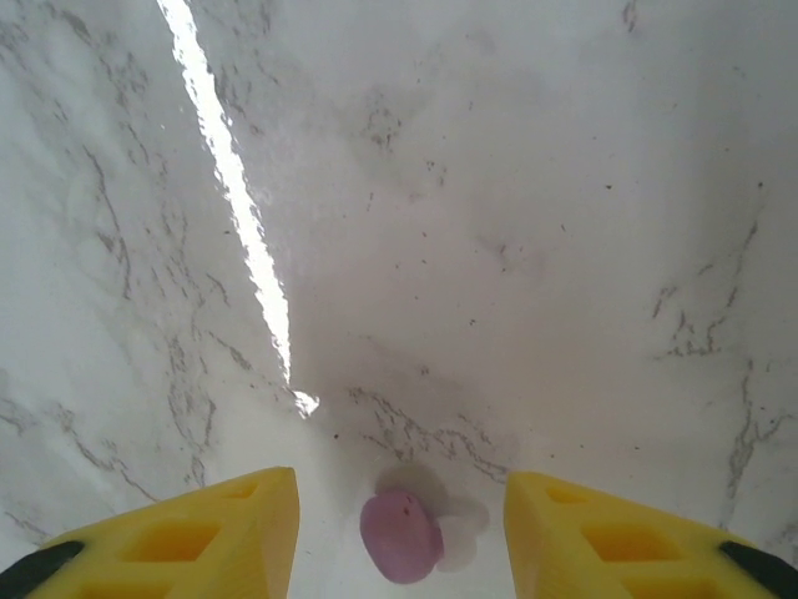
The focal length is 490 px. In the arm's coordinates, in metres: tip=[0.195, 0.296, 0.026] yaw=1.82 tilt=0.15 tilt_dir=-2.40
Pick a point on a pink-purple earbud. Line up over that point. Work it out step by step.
Pink-purple earbud: pixel (399, 537)
Going straight down, the gripper lands at: (407, 434)
Offset right in the image ≈ -0.002 m
Offset up in the image ≈ -0.021 m
Image right, in the arm's axes = (cos(yaw), sin(yaw)) = (cos(1.82), sin(1.82)) = (-0.247, 0.969)
Image up, in the arm's axes = (-sin(yaw), cos(yaw)) = (-0.969, -0.247)
Move = offset right × image right + offset up × image up = -0.002 × (-0.247, 0.969) + (-0.021) × (-0.969, -0.247) = (0.021, 0.003) m
Target = tip + move = (0.195, 0.296) + (0.021, 0.003) = (0.216, 0.299) m
Distance to move = √(0.021² + 0.003²) = 0.021 m
Already lined up (within 0.02 m)? 0.021 ≥ 0.02, so no
